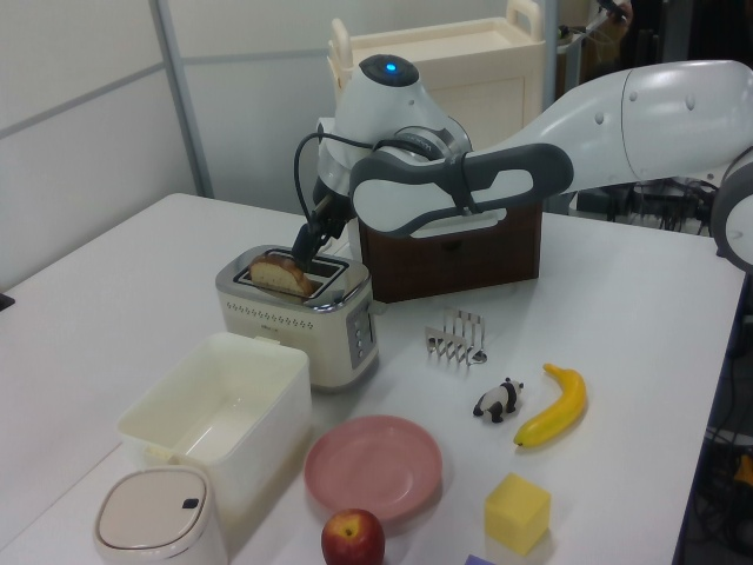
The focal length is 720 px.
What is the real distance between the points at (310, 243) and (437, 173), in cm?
28.6
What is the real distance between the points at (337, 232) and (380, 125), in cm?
29.8
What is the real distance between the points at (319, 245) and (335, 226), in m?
0.036
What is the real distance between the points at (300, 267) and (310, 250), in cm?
6.6
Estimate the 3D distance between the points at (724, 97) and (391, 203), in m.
0.337
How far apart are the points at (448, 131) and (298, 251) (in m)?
0.289
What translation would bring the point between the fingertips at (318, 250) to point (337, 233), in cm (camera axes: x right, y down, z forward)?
2.8, -2.7, 2.1
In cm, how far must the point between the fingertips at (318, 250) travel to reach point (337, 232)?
4.4
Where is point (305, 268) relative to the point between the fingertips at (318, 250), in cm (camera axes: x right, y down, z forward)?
-1.6, 3.0, -3.9
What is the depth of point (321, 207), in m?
0.981
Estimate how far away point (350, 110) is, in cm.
85.0
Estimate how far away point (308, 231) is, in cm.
97.9
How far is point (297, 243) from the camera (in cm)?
99.7
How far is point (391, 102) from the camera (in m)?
0.825
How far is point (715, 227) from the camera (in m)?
0.625
